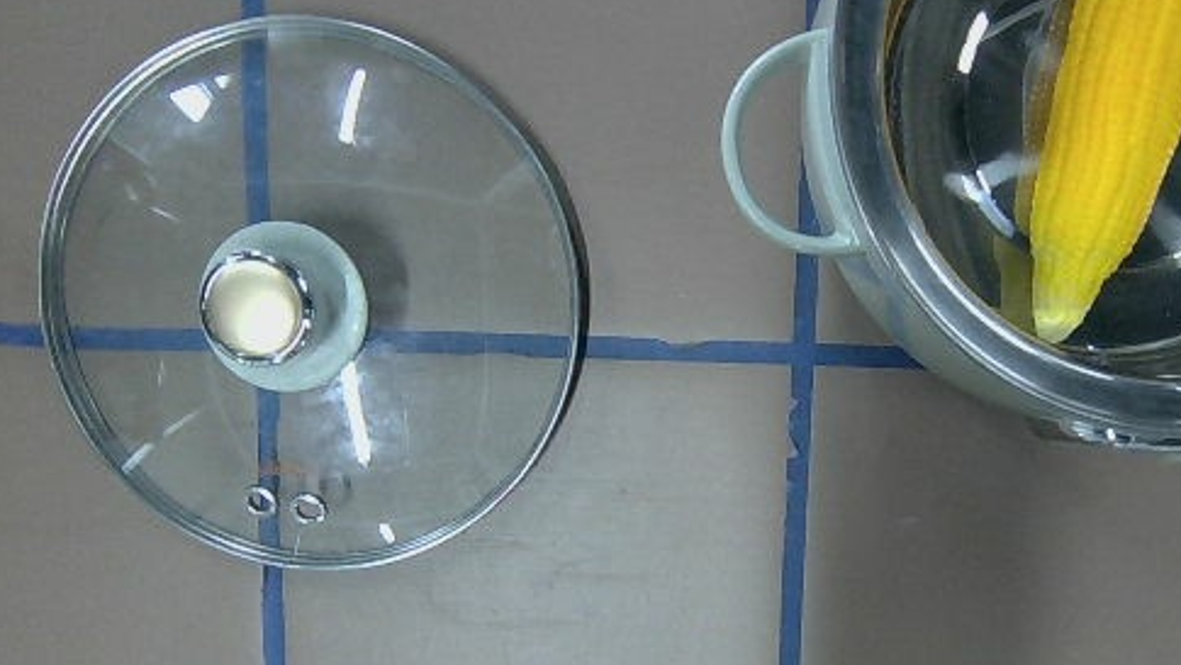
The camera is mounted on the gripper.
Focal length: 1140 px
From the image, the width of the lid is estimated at 24 centimetres.
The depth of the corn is 40 centimetres.
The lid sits 50 centimetres from the camera.
